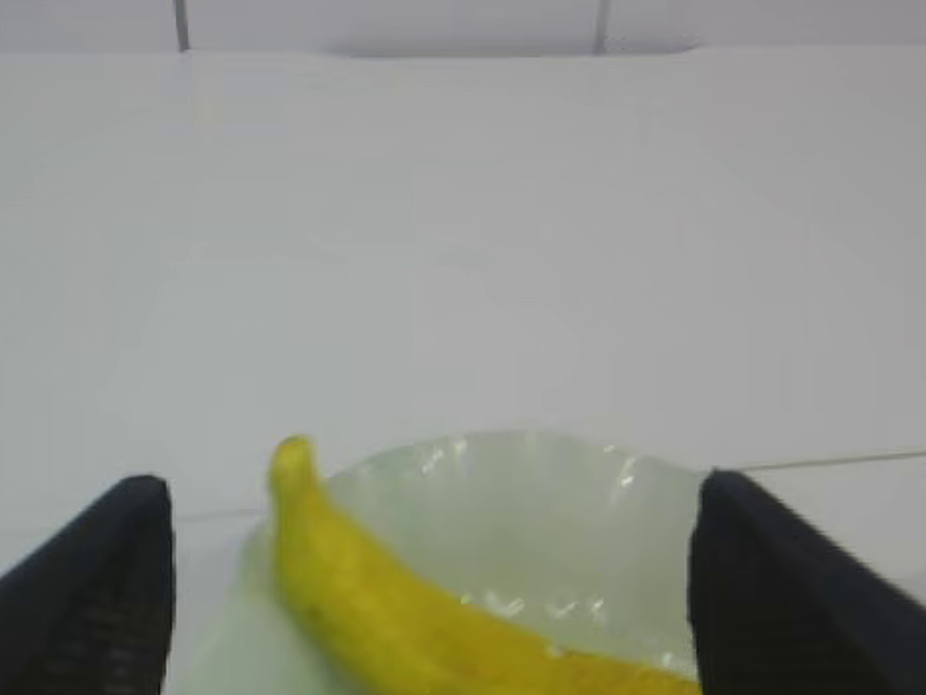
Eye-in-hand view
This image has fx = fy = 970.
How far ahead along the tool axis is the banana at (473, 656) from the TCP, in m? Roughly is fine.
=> 0.15 metres
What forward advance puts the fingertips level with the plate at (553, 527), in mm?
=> 214 millimetres
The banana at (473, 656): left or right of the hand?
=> Right
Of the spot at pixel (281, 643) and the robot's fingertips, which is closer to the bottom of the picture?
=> The spot at pixel (281, 643)
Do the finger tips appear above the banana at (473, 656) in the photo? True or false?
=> True
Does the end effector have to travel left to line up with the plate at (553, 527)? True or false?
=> False
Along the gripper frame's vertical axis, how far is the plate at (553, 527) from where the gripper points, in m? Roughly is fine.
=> Down by 0.15 metres
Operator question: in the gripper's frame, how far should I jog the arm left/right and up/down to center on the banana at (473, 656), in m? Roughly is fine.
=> Right by 0.02 metres, then down by 0.15 metres
